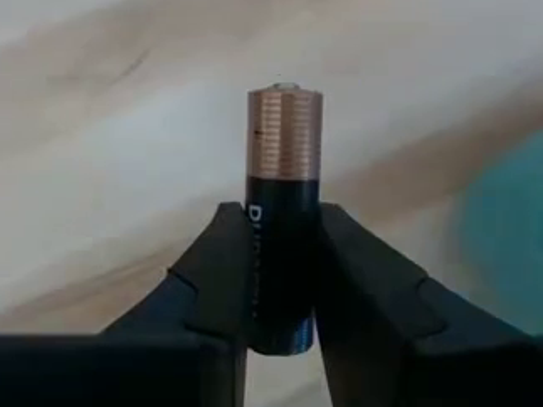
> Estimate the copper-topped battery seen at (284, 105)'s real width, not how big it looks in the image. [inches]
0.5 inches
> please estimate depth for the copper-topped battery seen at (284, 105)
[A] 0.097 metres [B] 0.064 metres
A
